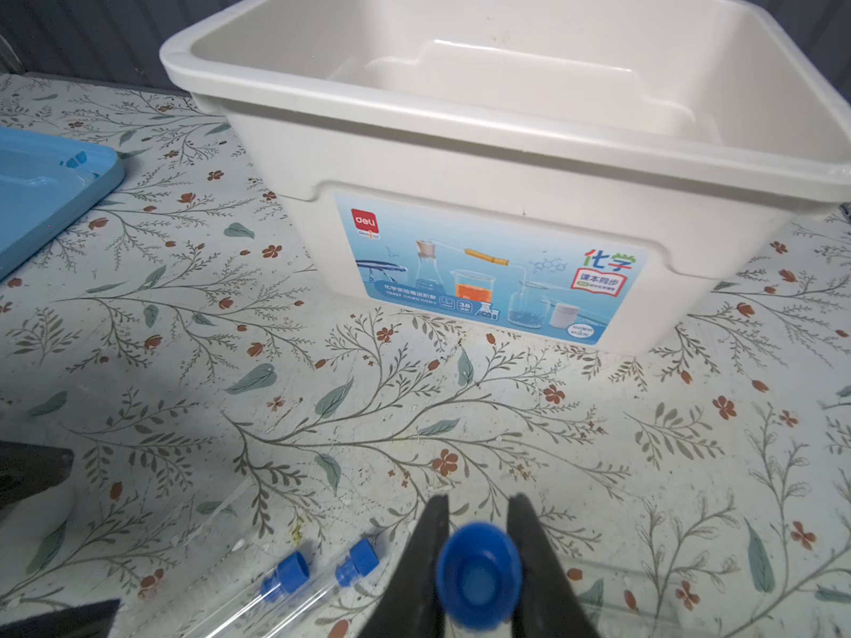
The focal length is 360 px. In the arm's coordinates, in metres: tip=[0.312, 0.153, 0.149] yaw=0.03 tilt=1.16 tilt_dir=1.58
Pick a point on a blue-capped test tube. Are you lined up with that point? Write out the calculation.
Blue-capped test tube: pixel (478, 577)
Spot straight below the gripper: (461, 574)
Offset right in the image ≈ 0.000 m
Offset up in the image ≈ -0.015 m
Image right, in the arm's axes = (cos(yaw), sin(yaw)) = (cos(0.03), sin(0.03)) = (1.000, 0.030)
Image up, in the arm's axes = (-sin(yaw), cos(yaw)) = (-0.030, 1.000)
Move = offset right · image right + offset up · image up = 0.000 · (1.000, 0.030) + (-0.015) · (-0.030, 1.000) = (0.000, -0.015) m
New position = tip + move = (0.312, 0.153) + (0.000, -0.015) = (0.312, 0.138) m
Length of the move = √(0.000² + (-0.015)²) = 0.015 m
Lined up (within 0.02 m)? 0.015 < 0.02, so yes
